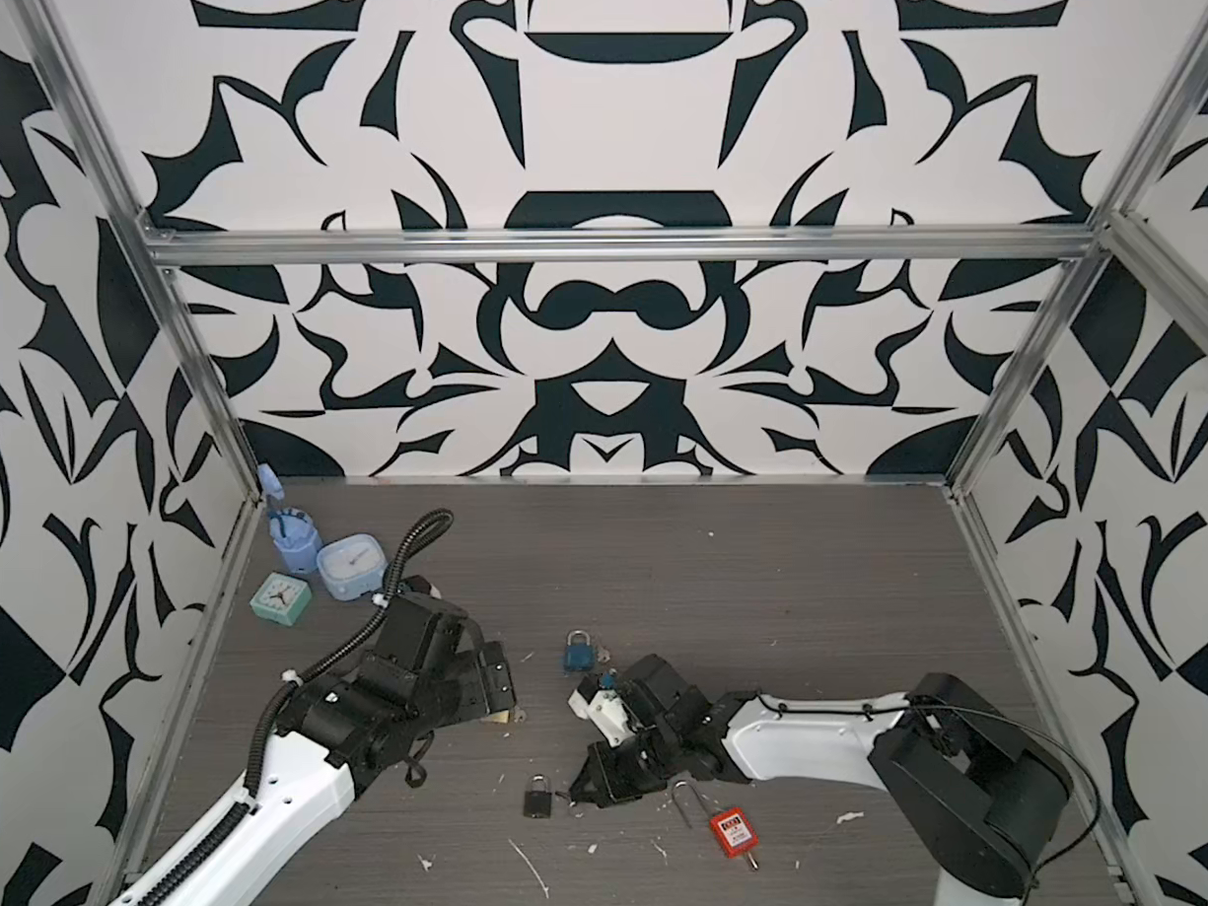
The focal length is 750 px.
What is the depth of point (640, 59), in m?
0.81
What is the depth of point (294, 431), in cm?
121.6
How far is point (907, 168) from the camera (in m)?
0.90
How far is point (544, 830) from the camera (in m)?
0.88
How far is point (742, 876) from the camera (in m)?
0.84
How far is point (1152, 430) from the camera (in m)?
0.88
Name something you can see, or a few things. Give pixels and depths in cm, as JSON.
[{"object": "blue padlock", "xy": [578, 658], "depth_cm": 101.7}, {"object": "small black padlock", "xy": [538, 801], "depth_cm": 88.8}, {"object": "green small clock", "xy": [280, 597], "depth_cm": 105.7}, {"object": "aluminium frame corner post", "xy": [37, 7], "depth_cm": 75.1}, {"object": "blue pen holder", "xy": [297, 537], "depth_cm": 106.1}]
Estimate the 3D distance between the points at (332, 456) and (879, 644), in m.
0.91
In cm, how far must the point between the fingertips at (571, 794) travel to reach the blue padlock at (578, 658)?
19.4
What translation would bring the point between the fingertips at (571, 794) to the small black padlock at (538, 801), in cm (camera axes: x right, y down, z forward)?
-3.9, 0.8, 0.1
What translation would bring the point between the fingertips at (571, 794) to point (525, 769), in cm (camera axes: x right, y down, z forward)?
-5.7, -2.0, 3.3
